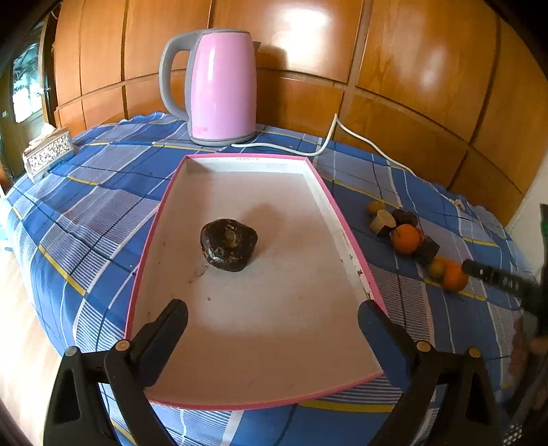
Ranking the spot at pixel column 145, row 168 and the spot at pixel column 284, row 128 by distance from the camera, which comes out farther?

The spot at pixel column 284, row 128

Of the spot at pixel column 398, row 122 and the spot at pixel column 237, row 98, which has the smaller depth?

The spot at pixel column 237, row 98

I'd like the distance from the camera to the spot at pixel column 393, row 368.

0.062 metres

